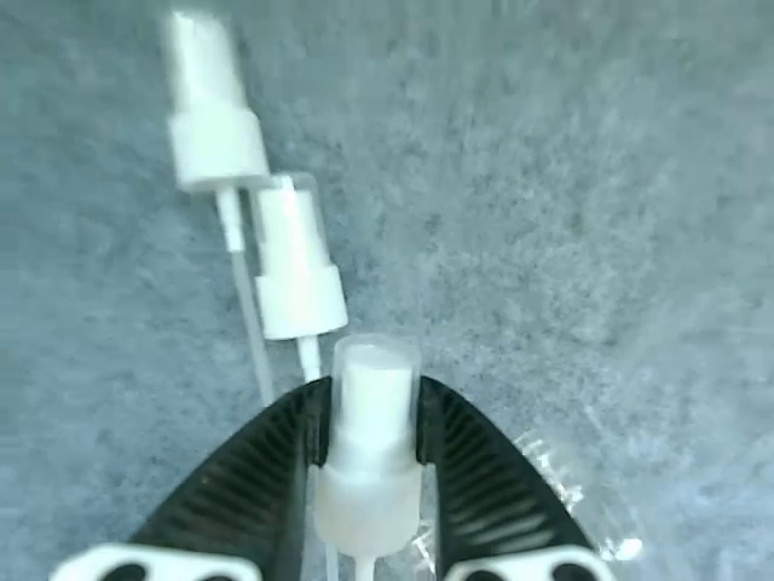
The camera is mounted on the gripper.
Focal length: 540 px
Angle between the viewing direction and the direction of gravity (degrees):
11
